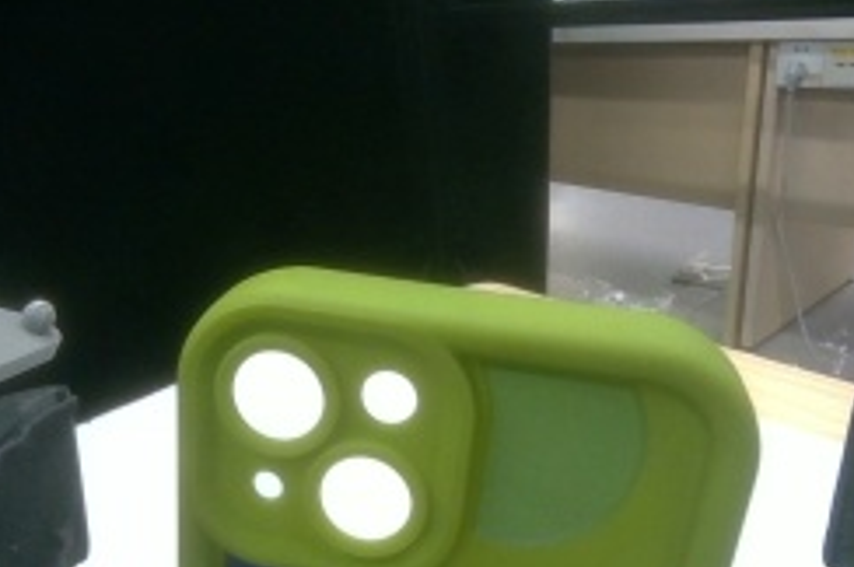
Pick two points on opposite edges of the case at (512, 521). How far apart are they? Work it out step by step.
Real size ≈ 7.4 cm
Edge pixels: (180, 521), (743, 521)
Size in pixels = 743 − 180 = 563 px
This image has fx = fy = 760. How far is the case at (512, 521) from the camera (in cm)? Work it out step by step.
Depth = focal length × real size / size in pixels = 760 × 7.4 / 563 = 10.0 cm
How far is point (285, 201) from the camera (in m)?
1.348
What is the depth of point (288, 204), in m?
1.360
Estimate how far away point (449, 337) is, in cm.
9.0
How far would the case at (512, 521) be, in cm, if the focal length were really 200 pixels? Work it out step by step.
Depth = focal length × real size / size in pixels = 200 × 7.4 / 563 = 2.6 cm
